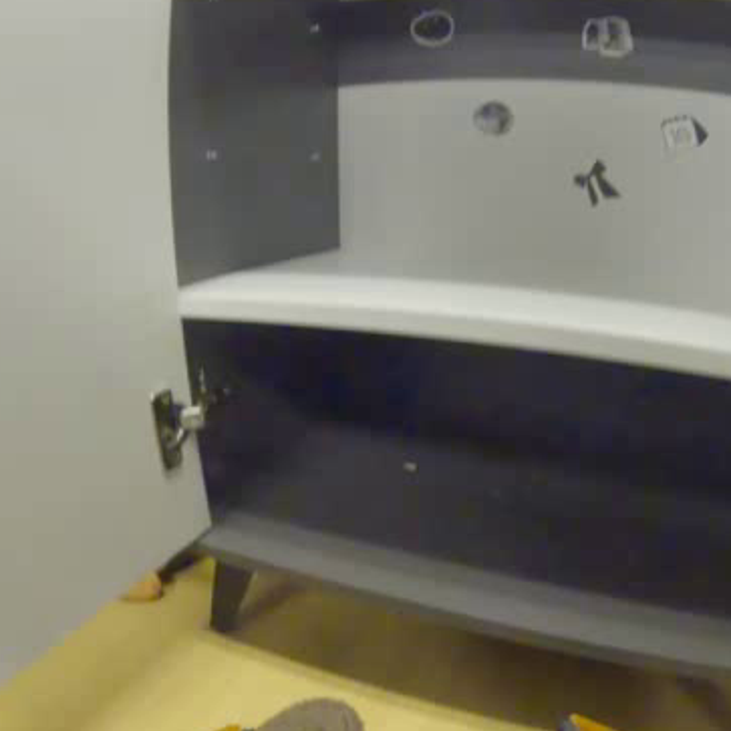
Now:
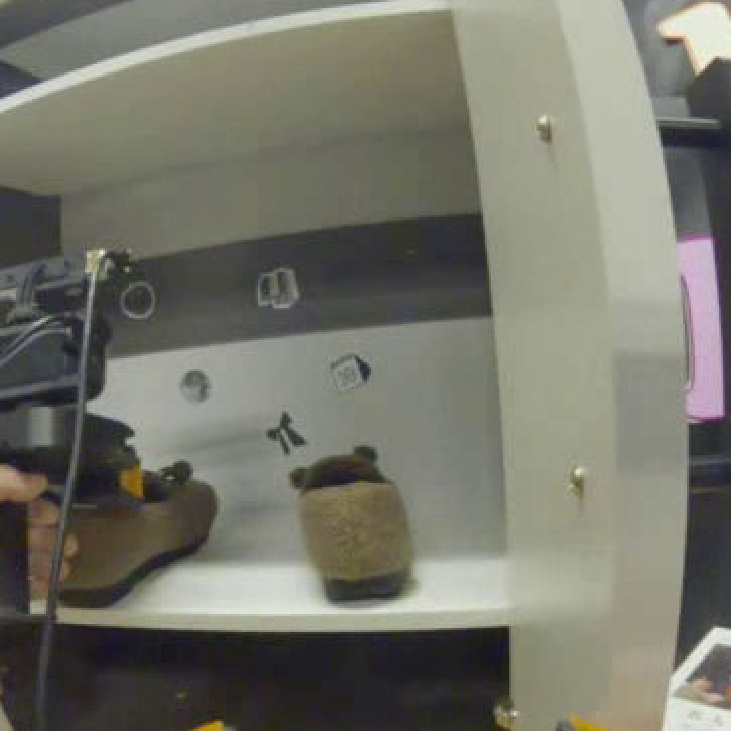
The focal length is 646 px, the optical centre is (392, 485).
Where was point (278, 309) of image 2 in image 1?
[606, 56]
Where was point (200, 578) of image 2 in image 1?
[518, 307]
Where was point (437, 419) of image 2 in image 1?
out of view
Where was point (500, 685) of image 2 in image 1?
out of view
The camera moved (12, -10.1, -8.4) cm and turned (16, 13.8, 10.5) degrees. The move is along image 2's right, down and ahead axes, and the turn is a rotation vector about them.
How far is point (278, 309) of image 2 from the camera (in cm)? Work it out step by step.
Match in image 1: (606, 56)
Lens distortion: too large to triangulate
Depth ~ 64.8 cm
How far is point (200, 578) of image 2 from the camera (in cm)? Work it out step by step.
Match in image 1: (518, 307)
Lens distortion: too large to triangulate
Depth ~ 49.1 cm
